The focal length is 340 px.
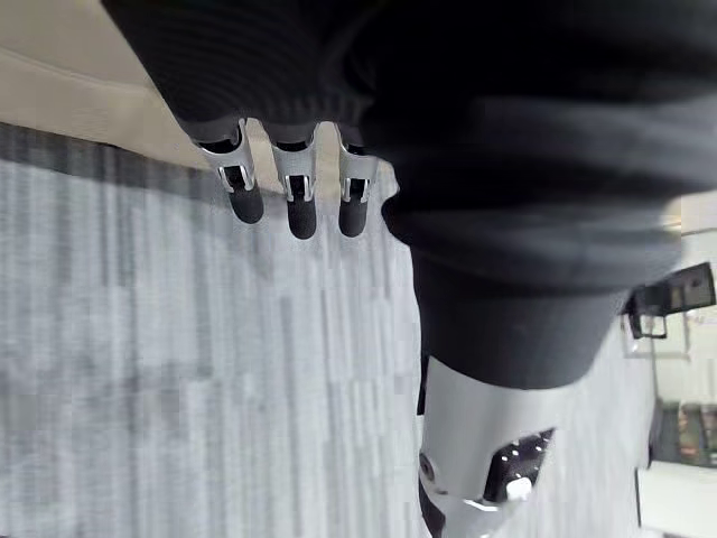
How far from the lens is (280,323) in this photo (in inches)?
26.08

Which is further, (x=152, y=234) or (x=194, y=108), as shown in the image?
(x=152, y=234)

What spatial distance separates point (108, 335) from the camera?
1.514ft

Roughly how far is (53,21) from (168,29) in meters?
0.32

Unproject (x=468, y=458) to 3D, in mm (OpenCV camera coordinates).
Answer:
(21, 36, 69)

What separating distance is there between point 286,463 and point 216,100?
68.3 cm

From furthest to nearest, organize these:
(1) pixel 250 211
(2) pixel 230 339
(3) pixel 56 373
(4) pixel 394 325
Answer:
(4) pixel 394 325
(2) pixel 230 339
(3) pixel 56 373
(1) pixel 250 211

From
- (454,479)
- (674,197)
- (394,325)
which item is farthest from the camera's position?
(394,325)

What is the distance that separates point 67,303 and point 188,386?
194 mm

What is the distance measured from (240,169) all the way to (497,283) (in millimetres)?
120

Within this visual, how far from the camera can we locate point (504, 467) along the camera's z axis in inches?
2.63

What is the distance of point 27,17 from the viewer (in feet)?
0.79

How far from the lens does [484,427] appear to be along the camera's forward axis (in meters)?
0.07

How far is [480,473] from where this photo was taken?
0.07 metres

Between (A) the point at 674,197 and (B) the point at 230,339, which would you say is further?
(B) the point at 230,339

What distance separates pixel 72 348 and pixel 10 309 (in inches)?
3.03

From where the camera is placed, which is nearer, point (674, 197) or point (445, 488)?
point (674, 197)

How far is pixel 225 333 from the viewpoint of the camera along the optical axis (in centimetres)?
57.7

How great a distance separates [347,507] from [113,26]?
84.5cm

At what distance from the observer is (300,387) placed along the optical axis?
677 millimetres

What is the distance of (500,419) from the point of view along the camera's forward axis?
64 millimetres

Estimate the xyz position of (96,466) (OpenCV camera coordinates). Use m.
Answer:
(-0.348, 0.241, 0.433)

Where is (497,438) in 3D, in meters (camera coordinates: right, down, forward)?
(0.025, 0.031, 0.065)
